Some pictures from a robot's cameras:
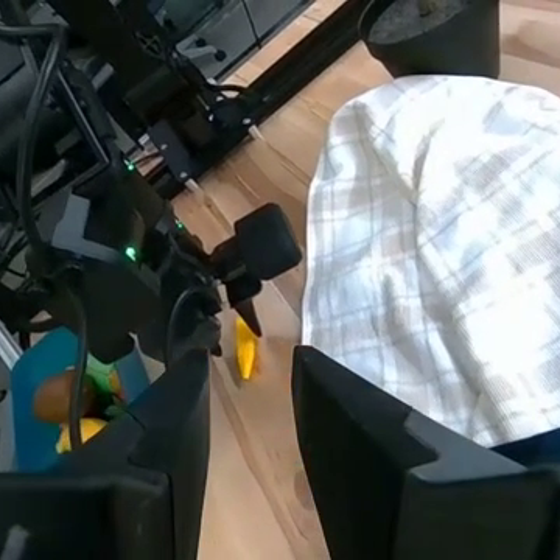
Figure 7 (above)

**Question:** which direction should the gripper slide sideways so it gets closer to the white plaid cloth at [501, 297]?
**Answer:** right

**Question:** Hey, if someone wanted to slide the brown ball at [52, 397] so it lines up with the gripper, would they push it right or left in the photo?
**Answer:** right

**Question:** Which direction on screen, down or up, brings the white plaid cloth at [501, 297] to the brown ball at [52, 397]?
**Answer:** down

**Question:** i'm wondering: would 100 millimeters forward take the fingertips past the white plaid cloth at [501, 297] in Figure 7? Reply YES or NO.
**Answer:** NO

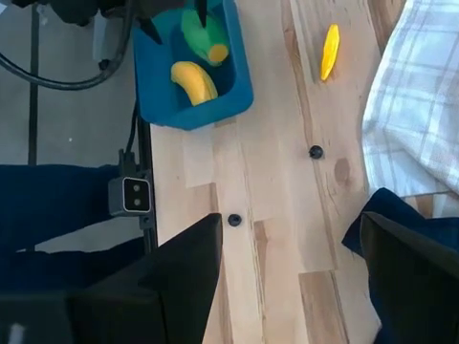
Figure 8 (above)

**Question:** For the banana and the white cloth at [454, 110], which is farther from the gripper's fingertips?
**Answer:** banana

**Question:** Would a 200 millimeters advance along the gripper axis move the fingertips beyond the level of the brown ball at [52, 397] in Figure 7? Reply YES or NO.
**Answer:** NO

